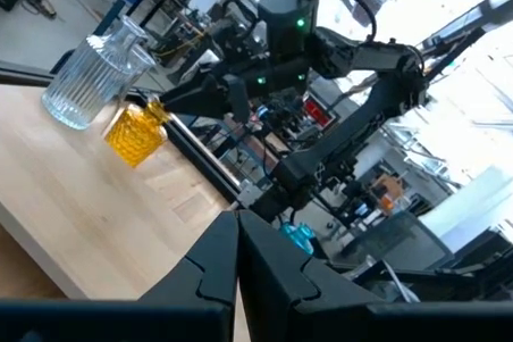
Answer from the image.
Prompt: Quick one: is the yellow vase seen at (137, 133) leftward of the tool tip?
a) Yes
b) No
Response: a

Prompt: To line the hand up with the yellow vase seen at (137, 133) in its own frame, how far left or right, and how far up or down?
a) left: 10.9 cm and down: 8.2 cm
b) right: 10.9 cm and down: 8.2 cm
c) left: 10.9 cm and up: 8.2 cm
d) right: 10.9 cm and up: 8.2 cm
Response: a

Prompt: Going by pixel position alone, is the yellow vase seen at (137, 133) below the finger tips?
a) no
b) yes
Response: a

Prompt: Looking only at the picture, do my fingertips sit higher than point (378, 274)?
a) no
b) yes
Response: b

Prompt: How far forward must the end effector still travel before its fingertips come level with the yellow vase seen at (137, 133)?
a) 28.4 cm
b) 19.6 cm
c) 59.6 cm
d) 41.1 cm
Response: d

